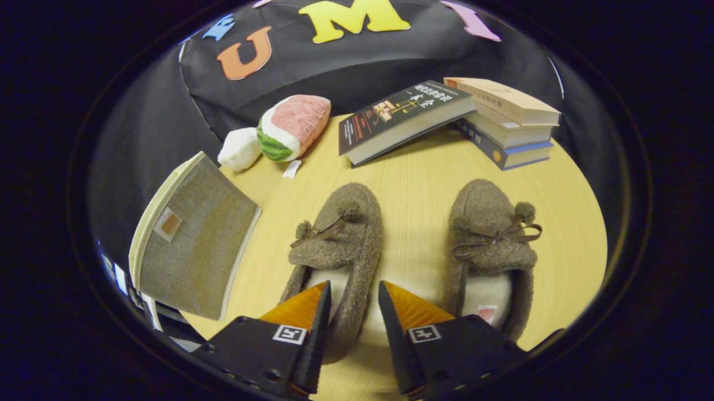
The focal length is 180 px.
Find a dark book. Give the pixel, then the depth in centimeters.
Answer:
(403,119), 26.8 centimeters

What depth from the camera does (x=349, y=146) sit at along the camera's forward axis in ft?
1.04

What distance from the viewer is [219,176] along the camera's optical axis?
229mm

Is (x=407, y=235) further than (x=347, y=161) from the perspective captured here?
No

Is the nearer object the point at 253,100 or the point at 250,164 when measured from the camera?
the point at 250,164

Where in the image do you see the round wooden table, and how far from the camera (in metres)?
(412, 183), 0.269 metres

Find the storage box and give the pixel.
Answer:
(190, 245)

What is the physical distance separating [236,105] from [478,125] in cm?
93.3

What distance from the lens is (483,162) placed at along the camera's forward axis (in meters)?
0.26

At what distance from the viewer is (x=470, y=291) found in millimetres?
130

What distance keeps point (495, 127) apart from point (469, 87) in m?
0.14

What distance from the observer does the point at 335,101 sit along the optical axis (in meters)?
0.57

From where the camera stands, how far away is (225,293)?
0.646 feet

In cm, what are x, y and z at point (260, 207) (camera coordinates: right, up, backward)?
(-19.3, -1.6, -32.6)

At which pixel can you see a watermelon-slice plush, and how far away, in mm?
(291, 128), 343 mm

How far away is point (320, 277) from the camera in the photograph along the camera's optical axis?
184mm

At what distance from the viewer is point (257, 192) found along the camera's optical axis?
374 mm

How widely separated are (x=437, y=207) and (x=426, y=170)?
0.294 feet

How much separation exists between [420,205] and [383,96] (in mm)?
527

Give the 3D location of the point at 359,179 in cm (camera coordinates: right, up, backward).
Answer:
(0.4, 4.2, -30.9)

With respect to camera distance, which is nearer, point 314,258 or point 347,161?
point 314,258
